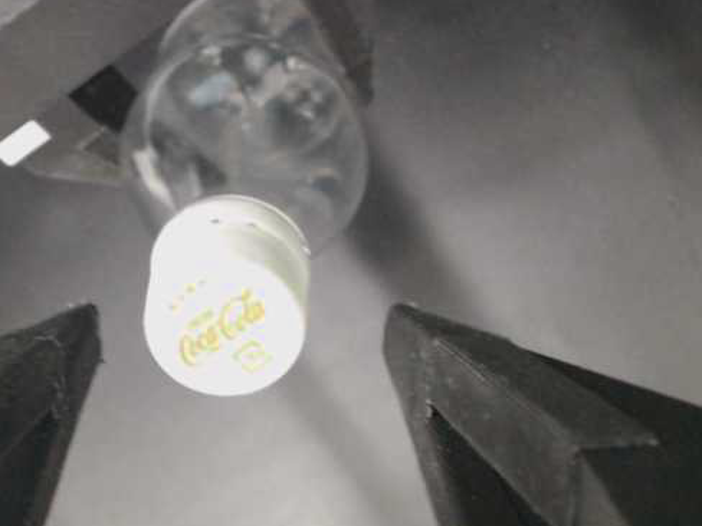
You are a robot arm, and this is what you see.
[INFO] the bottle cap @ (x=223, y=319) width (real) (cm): 3
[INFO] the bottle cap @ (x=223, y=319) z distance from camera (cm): 17
